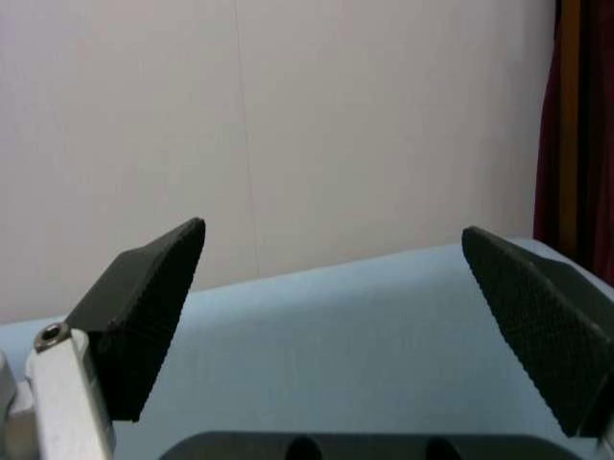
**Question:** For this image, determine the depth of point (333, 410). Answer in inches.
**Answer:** 24

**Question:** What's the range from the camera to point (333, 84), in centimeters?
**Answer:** 70

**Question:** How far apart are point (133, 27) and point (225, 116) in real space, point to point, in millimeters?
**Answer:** 212

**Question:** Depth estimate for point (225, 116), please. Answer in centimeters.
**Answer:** 66

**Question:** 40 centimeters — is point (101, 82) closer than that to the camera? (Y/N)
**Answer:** N

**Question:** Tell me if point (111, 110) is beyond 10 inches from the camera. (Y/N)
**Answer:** Y

